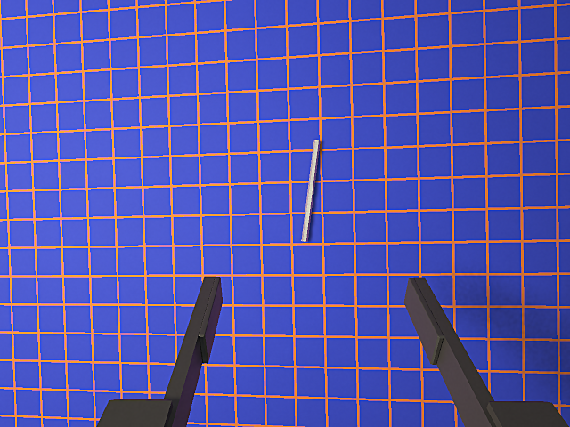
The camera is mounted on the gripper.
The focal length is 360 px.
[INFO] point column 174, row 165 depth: 23.9 centimetres
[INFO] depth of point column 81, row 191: 24.6 centimetres
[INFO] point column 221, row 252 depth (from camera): 23.7 centimetres
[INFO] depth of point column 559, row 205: 21.5 centimetres
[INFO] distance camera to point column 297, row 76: 22.9 centimetres
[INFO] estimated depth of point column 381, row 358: 22.8 centimetres
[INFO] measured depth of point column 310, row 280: 23.1 centimetres
